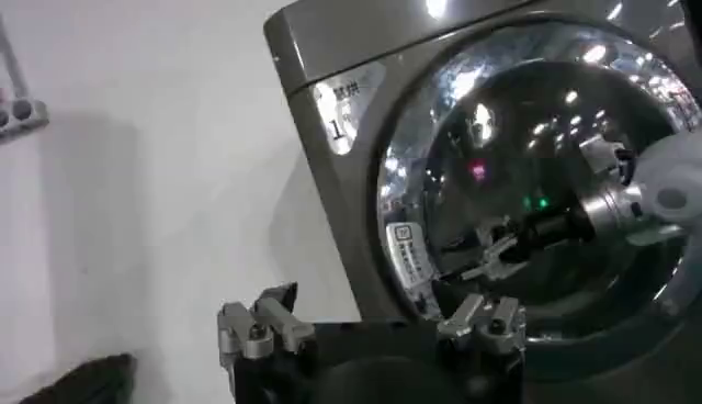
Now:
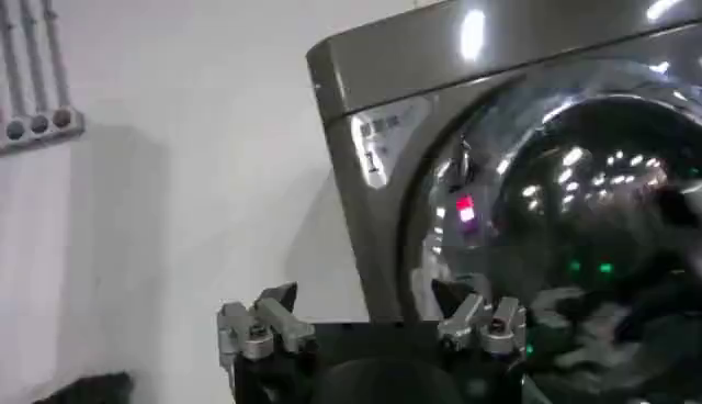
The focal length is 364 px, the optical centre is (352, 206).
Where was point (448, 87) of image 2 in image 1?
[406, 48]
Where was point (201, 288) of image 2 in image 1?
[189, 267]
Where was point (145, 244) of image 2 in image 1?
[128, 230]
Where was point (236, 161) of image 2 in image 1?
[209, 140]
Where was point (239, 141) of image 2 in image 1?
[210, 119]
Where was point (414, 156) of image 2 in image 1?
[375, 121]
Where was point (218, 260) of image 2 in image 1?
[203, 239]
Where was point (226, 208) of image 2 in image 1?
[205, 187]
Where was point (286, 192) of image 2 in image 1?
[263, 167]
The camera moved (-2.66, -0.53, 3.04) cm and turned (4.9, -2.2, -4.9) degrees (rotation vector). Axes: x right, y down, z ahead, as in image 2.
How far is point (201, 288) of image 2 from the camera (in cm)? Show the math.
In image 1: (189, 267)
Lens distortion: small
With the camera's turn undone = (189, 267) rotated by (-4.9, 2.2, 4.9) degrees = (197, 285)
Parallax in x = 197 - 201 = -4 px, too small to triangulate
Depth by eye ≈ 125.5 cm
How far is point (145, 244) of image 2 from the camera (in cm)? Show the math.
In image 1: (128, 230)
Lens distortion: small
With the camera's turn undone = (128, 230) rotated by (-4.9, 2.2, 4.9) degrees = (143, 242)
Parallax in x = 143 - 145 = -2 px, too small to triangulate
Depth by eye ≈ 129.8 cm
